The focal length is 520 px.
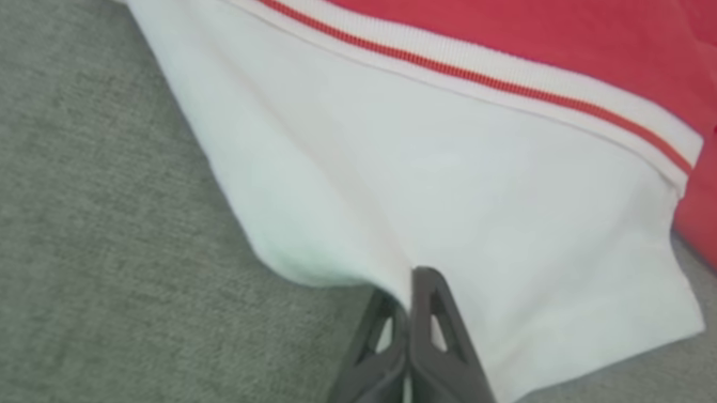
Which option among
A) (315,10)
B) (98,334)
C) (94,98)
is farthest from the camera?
(315,10)

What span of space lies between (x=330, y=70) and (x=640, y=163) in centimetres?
9.5

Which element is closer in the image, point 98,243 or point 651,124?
point 98,243

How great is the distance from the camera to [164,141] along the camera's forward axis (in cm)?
11.8

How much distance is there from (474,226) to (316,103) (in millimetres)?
50

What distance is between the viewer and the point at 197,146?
121mm

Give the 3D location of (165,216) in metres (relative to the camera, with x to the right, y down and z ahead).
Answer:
(-0.040, 0.003, 0.110)

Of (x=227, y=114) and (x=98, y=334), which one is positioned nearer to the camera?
(x=98, y=334)

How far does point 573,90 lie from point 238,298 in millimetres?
112

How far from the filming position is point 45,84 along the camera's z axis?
114mm

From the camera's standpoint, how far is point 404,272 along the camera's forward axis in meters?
0.111

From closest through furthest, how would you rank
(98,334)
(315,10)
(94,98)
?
(98,334) → (94,98) → (315,10)

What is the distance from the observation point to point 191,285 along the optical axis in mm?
105

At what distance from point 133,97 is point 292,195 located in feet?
0.135

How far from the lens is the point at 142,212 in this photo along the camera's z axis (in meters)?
0.109

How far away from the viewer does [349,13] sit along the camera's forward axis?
0.146 meters

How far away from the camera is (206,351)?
101 mm

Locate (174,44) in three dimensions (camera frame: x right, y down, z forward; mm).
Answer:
(-41, -35, 123)

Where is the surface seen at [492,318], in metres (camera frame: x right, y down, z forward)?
(0.032, 0.028, 0.121)

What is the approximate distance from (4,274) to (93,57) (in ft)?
0.169

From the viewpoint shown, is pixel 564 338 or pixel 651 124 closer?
pixel 564 338

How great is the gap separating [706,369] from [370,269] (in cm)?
11.3

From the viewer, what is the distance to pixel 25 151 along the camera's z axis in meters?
0.107
